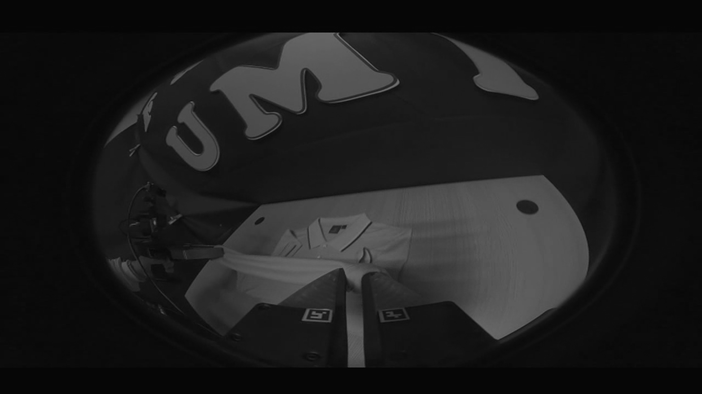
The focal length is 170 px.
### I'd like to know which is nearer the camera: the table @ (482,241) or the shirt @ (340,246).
table

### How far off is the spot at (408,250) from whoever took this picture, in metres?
0.319

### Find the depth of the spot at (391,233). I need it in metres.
0.371

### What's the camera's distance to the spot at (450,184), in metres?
0.432

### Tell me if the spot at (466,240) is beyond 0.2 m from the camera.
Yes.

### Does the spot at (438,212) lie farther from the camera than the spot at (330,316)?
Yes.

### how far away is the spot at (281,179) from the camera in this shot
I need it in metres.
0.486

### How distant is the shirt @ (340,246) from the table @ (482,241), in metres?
0.328

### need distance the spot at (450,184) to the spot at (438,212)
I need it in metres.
0.140

